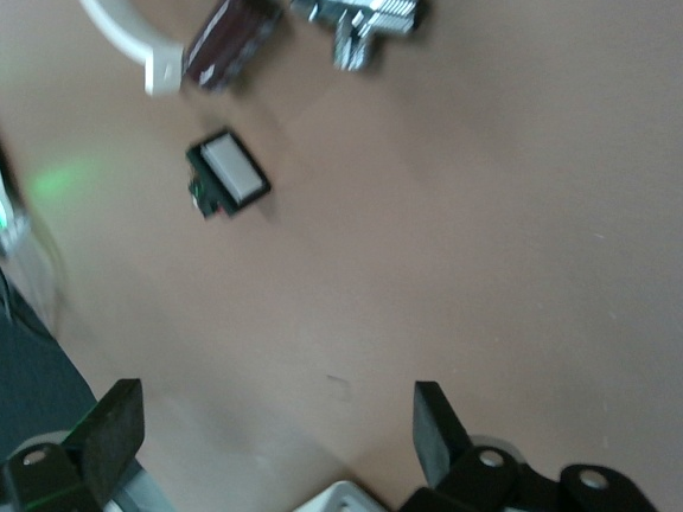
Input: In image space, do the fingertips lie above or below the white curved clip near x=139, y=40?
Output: below
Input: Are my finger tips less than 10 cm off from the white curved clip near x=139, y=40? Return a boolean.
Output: false
